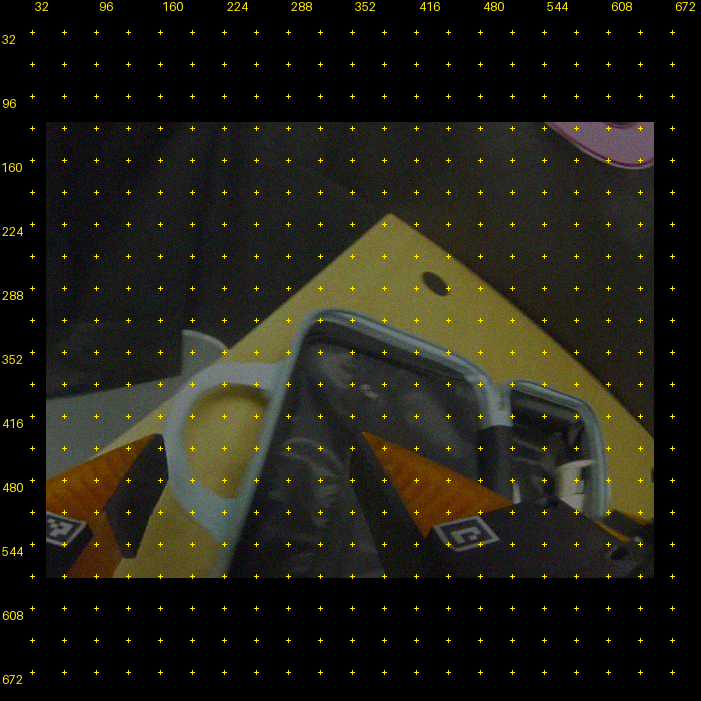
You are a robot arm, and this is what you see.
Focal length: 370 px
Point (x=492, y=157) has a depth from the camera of 50.0 centimetres.
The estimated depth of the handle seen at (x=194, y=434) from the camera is 23.7 centimetres.
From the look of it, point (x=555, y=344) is 68.0 centimetres from the camera.
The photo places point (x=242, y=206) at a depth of 68.8 centimetres.
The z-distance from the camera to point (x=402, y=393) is 32.5 centimetres.
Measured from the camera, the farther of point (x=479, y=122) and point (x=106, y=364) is point (x=106, y=364).
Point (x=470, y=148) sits 50.3 centimetres from the camera.
